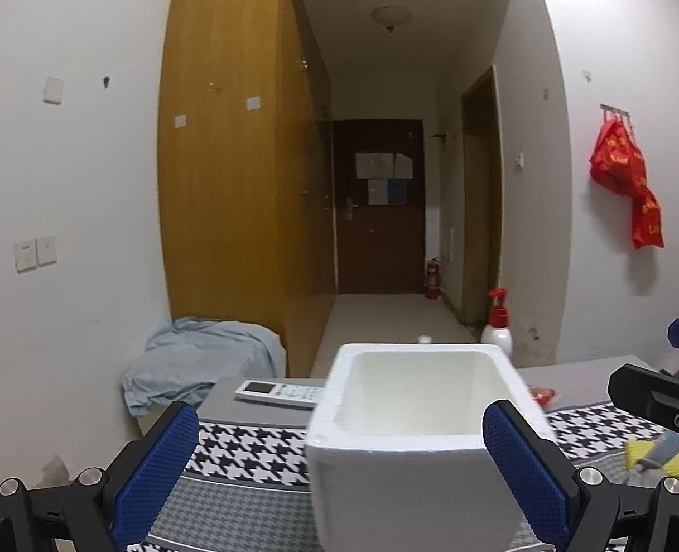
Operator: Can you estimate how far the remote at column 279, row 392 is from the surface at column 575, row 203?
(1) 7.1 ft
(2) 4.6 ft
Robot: 2
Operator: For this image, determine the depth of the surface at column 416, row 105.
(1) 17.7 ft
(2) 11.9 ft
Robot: 2
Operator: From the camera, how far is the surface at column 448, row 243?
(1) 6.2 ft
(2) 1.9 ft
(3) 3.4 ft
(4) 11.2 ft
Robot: 4
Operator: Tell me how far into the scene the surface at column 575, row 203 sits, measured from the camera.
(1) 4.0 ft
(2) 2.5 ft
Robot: 1
